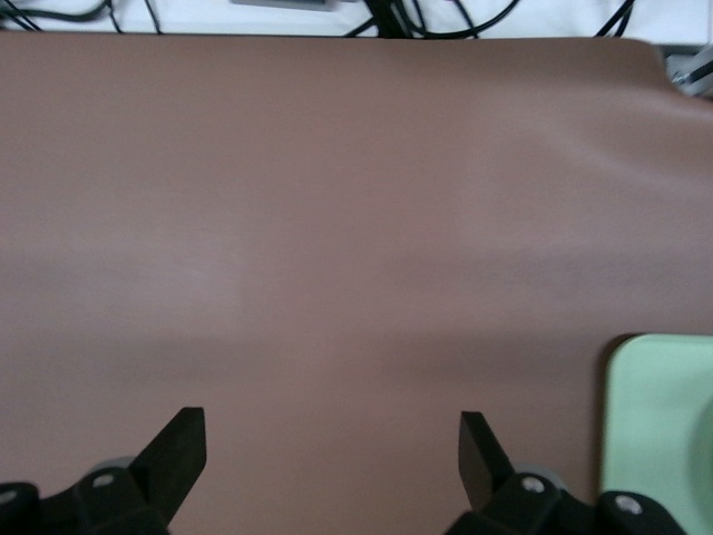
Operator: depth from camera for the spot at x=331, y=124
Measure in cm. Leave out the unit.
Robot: 38.3
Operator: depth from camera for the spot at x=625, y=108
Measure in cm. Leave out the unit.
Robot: 38.6
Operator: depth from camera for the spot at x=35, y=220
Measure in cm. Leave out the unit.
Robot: 38.0
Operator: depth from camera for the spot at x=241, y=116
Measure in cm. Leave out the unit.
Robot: 38.3
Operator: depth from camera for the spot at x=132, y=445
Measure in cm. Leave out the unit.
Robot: 37.9
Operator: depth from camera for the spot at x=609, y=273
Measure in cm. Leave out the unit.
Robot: 38.4
